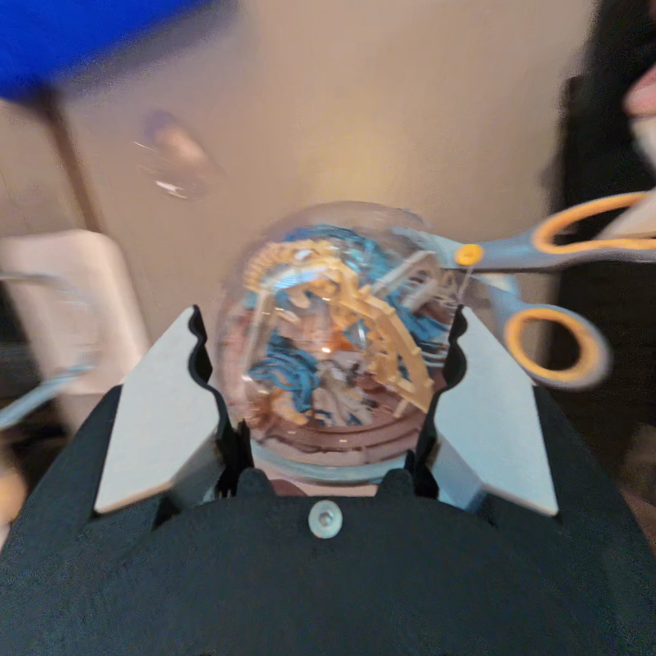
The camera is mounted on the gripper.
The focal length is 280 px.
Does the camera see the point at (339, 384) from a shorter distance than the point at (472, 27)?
yes

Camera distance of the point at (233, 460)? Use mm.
126 millimetres

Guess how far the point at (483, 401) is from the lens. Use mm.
76 millimetres

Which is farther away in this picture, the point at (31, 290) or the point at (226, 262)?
the point at (31, 290)

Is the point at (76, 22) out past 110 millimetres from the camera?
yes

